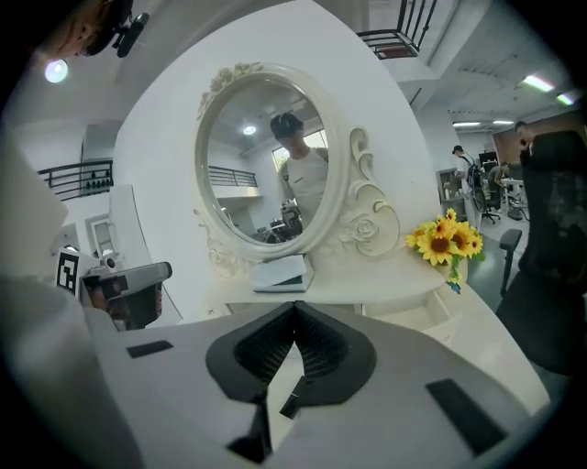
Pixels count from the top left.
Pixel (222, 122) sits 392 mm from the camera.
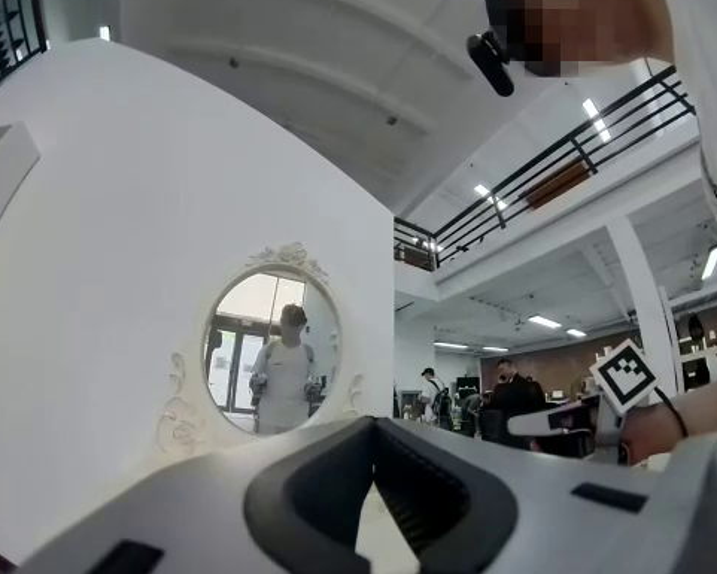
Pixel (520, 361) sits 4819 mm from the camera.
